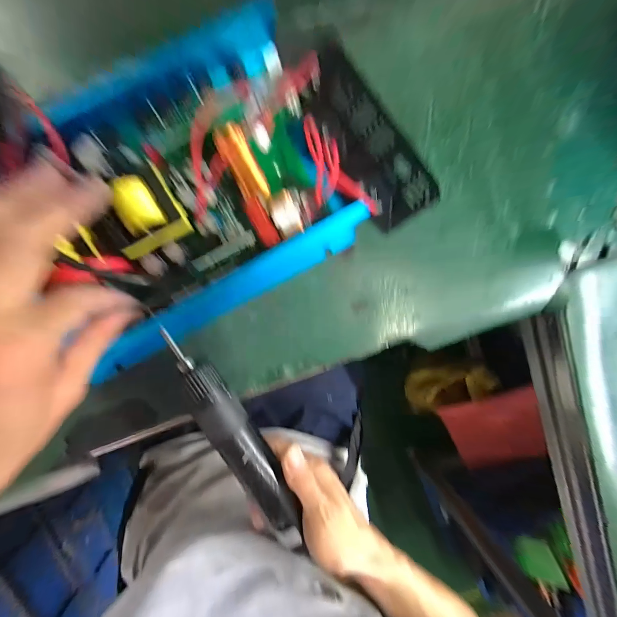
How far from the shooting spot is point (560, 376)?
0.292 metres

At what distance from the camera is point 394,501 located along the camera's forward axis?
3.951 ft

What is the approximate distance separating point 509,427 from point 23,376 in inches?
43.94

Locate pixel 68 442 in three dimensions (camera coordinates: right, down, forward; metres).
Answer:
(-0.208, 0.116, 0.231)

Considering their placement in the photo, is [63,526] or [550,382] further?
[63,526]

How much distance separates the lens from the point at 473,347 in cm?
86.8

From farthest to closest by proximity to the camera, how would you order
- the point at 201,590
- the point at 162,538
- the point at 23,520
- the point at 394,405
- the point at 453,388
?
the point at 394,405
the point at 453,388
the point at 23,520
the point at 162,538
the point at 201,590

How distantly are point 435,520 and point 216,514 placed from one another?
1111 millimetres

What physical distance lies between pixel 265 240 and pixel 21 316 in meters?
0.134

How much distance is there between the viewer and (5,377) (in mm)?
117

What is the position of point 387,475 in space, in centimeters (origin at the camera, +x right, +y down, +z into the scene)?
(36.1, 75.6, 121.3)

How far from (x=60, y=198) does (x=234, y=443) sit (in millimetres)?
196

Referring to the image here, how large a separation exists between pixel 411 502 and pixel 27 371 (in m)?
1.405

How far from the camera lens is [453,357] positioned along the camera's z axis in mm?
956

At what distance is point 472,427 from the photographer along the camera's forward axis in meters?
1.031

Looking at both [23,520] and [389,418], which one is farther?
[389,418]

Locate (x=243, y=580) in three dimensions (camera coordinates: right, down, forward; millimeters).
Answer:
(-62, 259, 254)

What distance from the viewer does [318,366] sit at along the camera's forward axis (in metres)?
0.254

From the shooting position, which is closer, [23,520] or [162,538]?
[162,538]

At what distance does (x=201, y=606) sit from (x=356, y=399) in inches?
11.38

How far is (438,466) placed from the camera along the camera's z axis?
1000mm

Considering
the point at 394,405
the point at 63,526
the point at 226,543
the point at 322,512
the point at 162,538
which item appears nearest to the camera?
the point at 322,512

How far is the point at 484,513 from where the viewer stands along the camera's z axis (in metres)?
0.870
